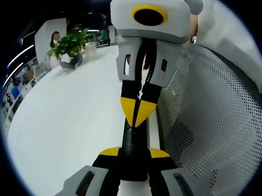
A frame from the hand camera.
The estimated depth of the long black remote control at (131, 139) from the camera is 13.4 cm.
From the surface at (77, 146) to the long black remote control at (131, 139) it is 10.9 cm.
Looking at the surface at (77, 146) and the surface at (102, 81), the camera sits closer to the surface at (77, 146).
Of the surface at (73, 119) and the surface at (72, 48), the one farther from the camera is the surface at (72, 48).
The estimated depth of the surface at (139, 106) from the camera is 12.3 cm.
The depth of the surface at (81, 147) is 12.6 cm.
In camera coordinates, the surface at (152, 136) has a depth of 15.1 cm.
